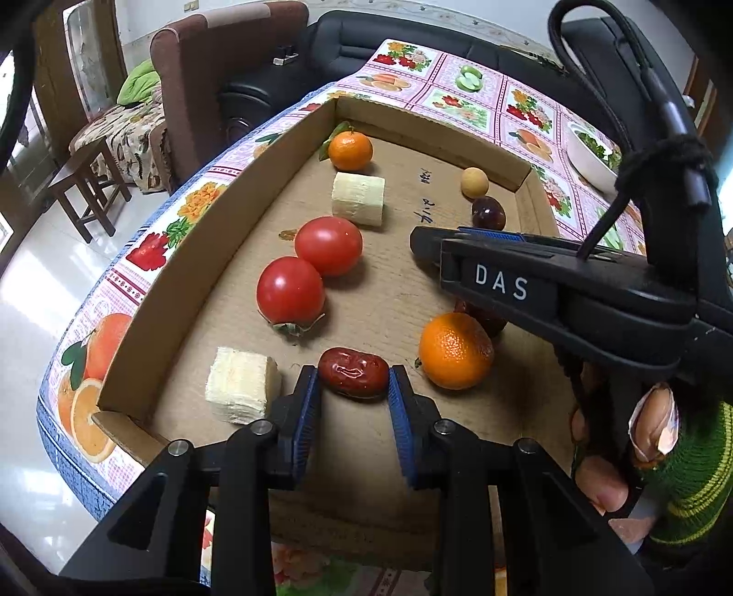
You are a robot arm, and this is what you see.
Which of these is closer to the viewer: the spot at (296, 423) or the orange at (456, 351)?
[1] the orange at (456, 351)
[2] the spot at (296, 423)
2

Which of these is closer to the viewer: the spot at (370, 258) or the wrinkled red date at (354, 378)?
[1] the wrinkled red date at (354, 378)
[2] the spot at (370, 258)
1

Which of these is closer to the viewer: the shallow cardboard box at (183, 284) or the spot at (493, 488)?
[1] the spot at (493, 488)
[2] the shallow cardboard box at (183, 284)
1

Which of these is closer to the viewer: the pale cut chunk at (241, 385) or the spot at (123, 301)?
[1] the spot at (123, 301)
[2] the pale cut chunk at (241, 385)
2

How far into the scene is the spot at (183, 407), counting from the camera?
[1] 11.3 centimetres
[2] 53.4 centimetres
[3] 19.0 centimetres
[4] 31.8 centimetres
1

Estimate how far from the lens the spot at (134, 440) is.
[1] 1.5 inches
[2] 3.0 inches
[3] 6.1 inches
2

